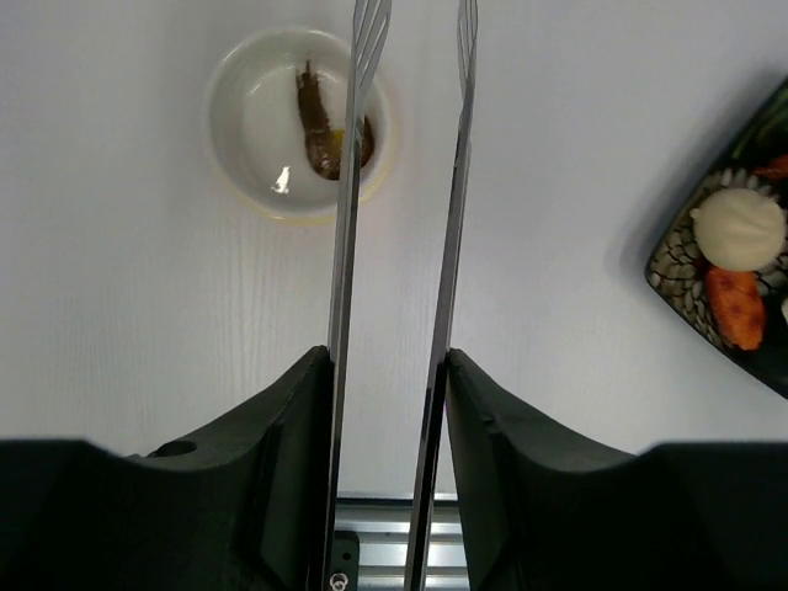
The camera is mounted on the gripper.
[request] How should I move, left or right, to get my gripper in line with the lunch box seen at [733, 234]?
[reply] right
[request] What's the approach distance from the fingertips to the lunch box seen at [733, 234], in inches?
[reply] 6.2
